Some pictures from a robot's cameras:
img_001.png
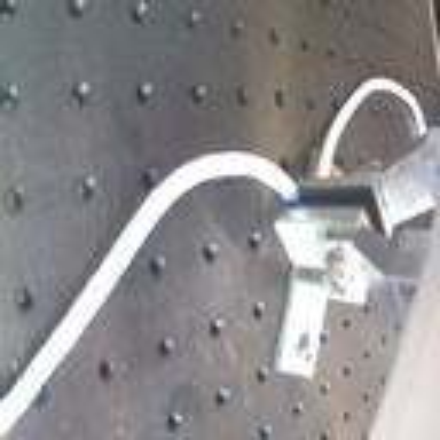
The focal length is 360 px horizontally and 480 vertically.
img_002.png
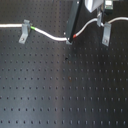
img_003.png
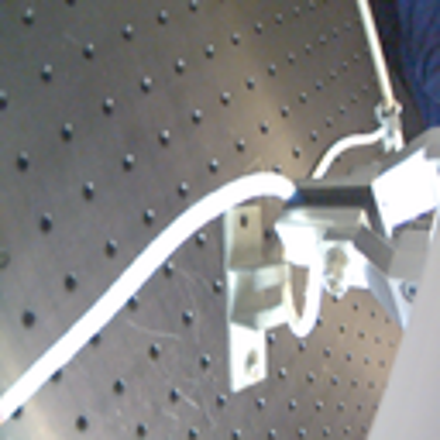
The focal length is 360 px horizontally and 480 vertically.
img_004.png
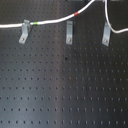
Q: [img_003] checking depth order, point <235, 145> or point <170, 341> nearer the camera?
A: I'd say point <170, 341>.
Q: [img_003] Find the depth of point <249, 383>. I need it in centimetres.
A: The camera is 22.2 centimetres from point <249, 383>.
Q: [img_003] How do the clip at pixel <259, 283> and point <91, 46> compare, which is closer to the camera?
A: Point <91, 46> sits closer.
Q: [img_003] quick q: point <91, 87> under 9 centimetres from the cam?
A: No.
